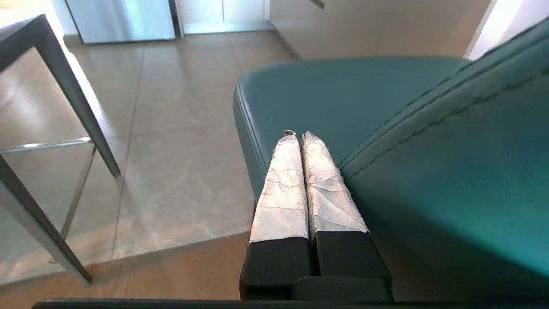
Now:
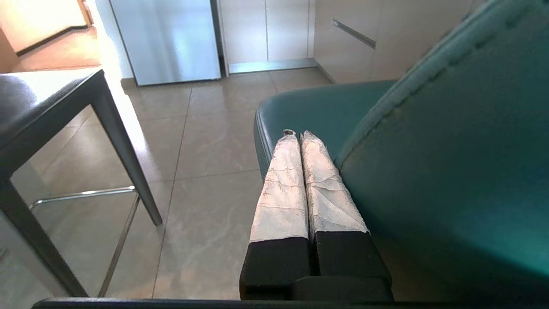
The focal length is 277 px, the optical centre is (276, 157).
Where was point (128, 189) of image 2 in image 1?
[82, 140]
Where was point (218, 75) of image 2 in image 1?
[172, 35]
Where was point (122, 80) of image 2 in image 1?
[65, 37]
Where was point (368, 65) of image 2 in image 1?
[318, 27]
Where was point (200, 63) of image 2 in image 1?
[152, 22]
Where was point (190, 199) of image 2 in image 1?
[147, 153]
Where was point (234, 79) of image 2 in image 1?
[189, 40]
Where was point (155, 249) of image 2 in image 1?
[115, 197]
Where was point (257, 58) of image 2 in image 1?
[212, 18]
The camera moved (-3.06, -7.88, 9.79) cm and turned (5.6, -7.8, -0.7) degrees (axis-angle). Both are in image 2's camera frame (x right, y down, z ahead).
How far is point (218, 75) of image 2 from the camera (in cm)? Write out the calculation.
Match in image 1: (172, 35)
Lens distortion: small
Without the rotation = (172, 35) rotated by (-5.6, 7.8, 0.7) degrees = (217, 69)
Disparity in y = 69 - 75 = -6 px, too small to triangulate
Depth: about 211.9 cm
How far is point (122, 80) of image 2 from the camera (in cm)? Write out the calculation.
Match in image 1: (65, 37)
Lens distortion: small
Without the rotation = (65, 37) rotated by (-5.6, 7.8, 0.7) degrees = (126, 74)
Disparity in y = 74 - 80 = -6 px, too small to triangulate
Depth: about 219.9 cm
